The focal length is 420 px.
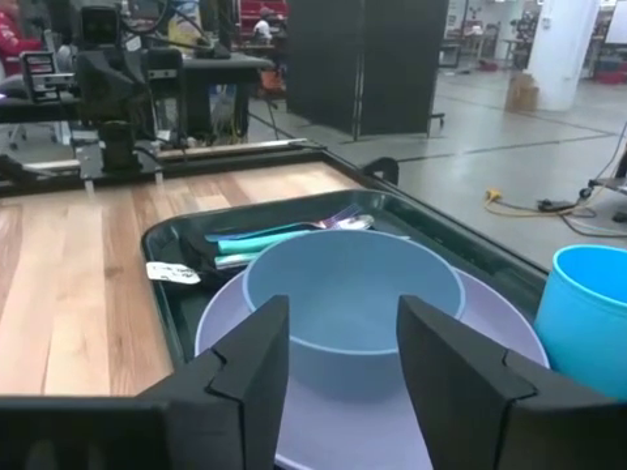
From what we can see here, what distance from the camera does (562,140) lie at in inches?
180.82

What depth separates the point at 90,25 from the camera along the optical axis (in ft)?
1.632

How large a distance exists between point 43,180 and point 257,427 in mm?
724

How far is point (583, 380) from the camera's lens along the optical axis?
30.3 centimetres

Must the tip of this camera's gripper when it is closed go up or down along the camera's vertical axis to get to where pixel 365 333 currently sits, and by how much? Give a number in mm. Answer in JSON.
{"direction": "down", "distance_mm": 61}

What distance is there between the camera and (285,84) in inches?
202.18

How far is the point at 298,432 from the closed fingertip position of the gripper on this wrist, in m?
0.192

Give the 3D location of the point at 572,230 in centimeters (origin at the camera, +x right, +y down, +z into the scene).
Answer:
(162.4, -2.8, 268.5)

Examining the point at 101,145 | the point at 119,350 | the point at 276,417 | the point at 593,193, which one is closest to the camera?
the point at 276,417

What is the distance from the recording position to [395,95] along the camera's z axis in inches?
170.37

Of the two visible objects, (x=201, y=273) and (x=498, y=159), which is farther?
(x=498, y=159)

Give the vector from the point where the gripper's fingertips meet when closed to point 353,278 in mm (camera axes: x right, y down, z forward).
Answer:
(26, 18, 259)

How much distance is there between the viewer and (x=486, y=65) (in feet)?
18.039

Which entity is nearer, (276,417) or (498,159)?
(276,417)

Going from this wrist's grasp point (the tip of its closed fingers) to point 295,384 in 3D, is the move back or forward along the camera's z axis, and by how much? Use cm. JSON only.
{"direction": "forward", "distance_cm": 19.7}

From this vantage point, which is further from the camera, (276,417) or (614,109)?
(614,109)

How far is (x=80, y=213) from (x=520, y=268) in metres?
0.568

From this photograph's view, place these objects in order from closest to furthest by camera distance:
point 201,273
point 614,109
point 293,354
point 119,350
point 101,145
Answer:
point 293,354 → point 119,350 → point 201,273 → point 101,145 → point 614,109

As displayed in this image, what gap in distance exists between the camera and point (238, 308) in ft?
1.186

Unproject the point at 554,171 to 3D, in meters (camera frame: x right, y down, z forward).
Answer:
(2.077, -0.546, 3.698)

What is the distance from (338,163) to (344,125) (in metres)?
3.823

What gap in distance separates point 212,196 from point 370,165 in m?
0.270

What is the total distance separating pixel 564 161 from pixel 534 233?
1791 millimetres

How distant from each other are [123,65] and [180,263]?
0.842 feet

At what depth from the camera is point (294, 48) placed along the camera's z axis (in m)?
4.769

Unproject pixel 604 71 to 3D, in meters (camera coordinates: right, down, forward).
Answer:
(3.650, -2.059, 5.393)

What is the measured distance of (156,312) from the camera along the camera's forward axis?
393 millimetres
